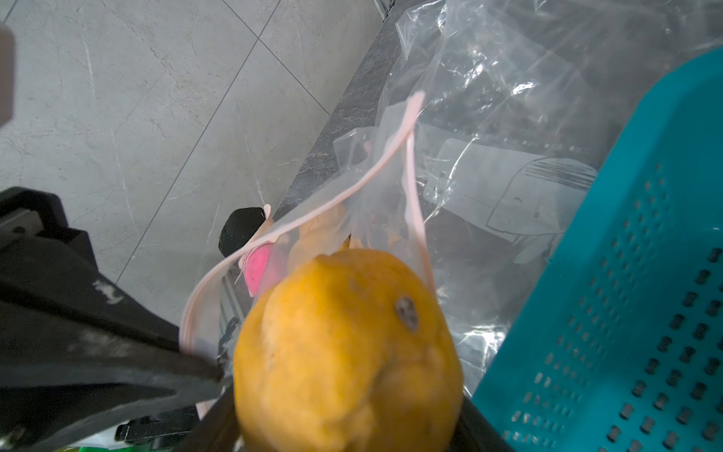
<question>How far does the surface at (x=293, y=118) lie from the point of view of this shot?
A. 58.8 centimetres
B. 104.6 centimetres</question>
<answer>A</answer>
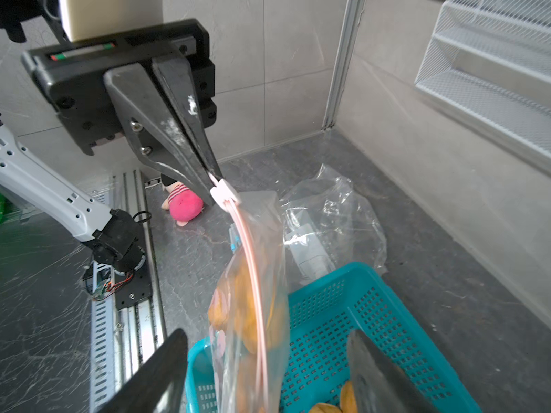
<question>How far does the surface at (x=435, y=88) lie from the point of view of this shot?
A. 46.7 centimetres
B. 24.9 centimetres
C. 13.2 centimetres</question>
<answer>A</answer>
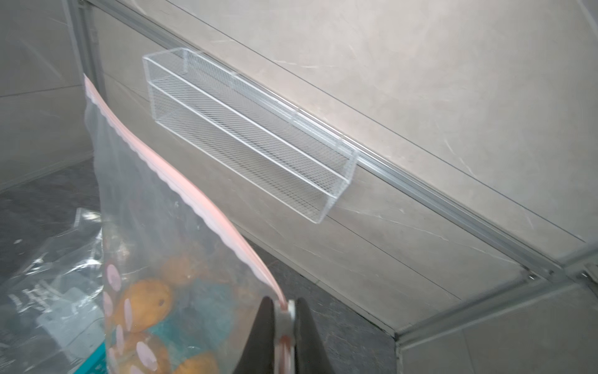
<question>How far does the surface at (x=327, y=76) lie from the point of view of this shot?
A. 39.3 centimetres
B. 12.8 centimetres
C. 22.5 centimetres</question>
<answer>A</answer>
